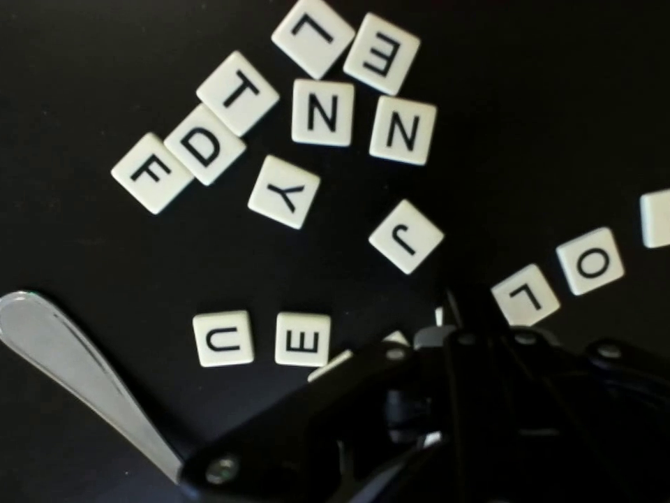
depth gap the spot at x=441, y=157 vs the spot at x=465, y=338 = 38 mm
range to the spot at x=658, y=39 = 152 mm
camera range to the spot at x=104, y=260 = 177 mm
